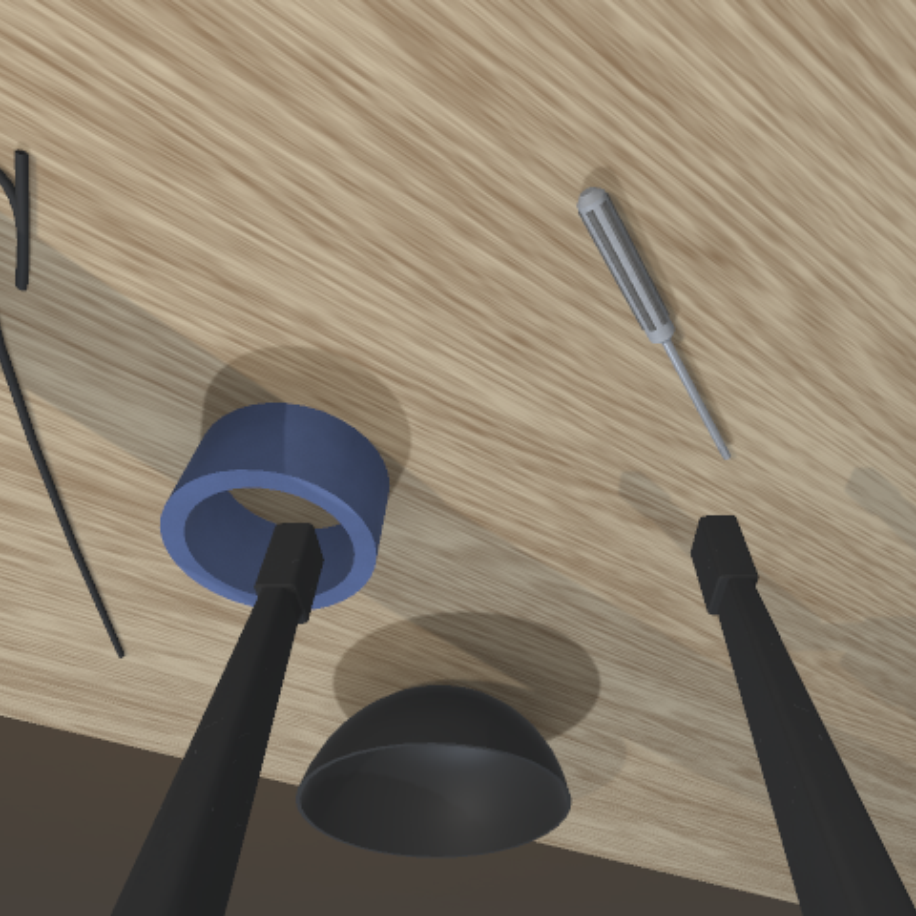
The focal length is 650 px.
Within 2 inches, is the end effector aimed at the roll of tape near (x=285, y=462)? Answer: No.
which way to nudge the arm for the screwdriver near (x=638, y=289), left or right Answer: right
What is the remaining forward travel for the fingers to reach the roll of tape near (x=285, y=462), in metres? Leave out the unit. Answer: 0.103
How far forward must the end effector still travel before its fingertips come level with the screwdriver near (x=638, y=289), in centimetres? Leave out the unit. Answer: 13.3
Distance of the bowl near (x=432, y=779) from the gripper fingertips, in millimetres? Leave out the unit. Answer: 439
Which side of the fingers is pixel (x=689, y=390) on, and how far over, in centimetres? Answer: 8.4 right
